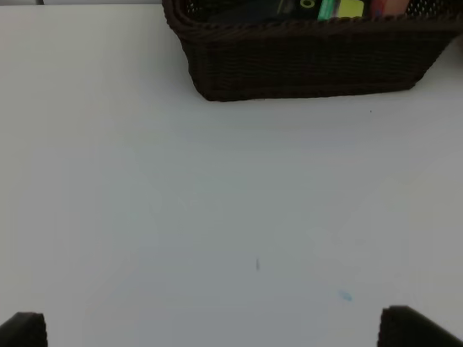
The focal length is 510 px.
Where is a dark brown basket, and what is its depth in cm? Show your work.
Pixel: (303, 59)
Endpoints: (183, 48), (444, 48)
Span in the image = 444 - 183 = 261 px
Actual span ~ 24.5 cm
Depth = focal length * actual span / span in the image = 510 * 24.5 / 261 = 47.9 cm
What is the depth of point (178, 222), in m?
0.45
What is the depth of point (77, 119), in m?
0.52
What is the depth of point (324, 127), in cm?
52.2
